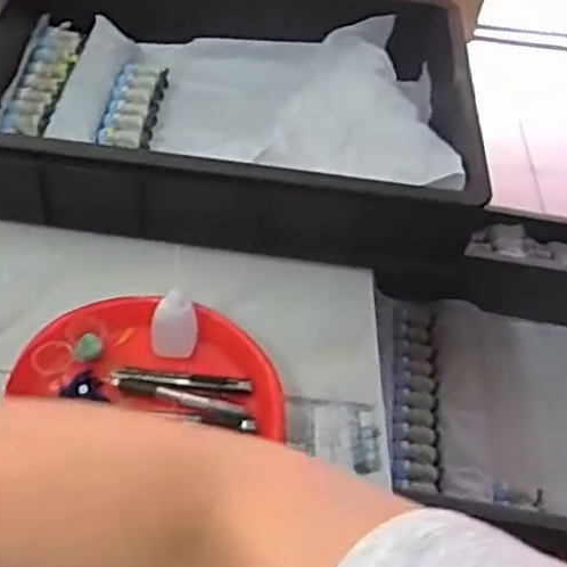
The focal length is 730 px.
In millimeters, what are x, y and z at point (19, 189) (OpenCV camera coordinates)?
(-283, -101, 775)

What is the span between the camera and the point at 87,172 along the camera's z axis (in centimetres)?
76.2

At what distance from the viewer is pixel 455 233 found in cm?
78.9

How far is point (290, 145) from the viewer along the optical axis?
2.888 ft

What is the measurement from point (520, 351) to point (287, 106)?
476mm

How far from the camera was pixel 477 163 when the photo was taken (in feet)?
2.586

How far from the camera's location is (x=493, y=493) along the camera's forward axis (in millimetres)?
921

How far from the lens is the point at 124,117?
912 millimetres

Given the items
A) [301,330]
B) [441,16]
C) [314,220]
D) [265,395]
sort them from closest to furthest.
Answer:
1. [265,395]
2. [301,330]
3. [314,220]
4. [441,16]

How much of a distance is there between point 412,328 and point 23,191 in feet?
1.948

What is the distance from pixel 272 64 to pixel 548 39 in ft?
6.291

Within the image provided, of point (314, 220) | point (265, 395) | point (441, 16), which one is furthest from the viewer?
point (441, 16)

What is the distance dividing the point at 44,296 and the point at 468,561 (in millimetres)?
627

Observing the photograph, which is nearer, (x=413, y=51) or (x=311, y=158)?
(x=311, y=158)

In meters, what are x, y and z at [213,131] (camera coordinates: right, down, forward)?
(-0.091, -0.195, 0.946)

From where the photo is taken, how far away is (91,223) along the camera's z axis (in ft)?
2.636

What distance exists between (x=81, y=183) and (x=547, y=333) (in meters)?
0.708

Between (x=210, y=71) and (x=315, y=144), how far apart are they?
0.216 metres

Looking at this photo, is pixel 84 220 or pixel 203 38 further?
pixel 203 38

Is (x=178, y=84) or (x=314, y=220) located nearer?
(x=314, y=220)

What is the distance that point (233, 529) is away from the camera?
0.836ft

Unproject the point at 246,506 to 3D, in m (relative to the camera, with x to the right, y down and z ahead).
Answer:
(-0.013, 0.079, 0.259)

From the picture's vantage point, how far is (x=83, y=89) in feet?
3.078
